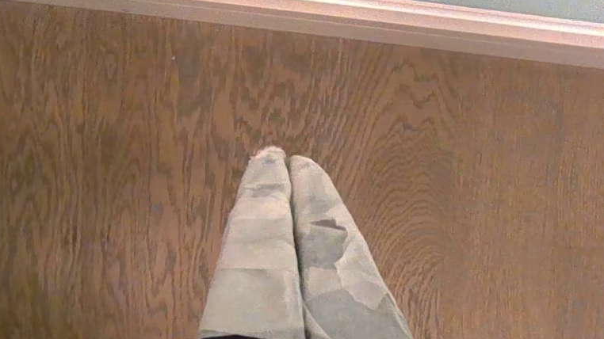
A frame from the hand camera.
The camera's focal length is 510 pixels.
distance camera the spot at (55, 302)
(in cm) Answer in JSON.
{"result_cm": 55.2}
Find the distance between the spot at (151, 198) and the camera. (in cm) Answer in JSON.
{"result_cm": 58.2}
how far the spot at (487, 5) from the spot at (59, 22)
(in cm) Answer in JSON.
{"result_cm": 48.5}
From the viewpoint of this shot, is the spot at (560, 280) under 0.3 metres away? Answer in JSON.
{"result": false}
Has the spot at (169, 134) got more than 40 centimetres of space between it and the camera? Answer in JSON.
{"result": true}
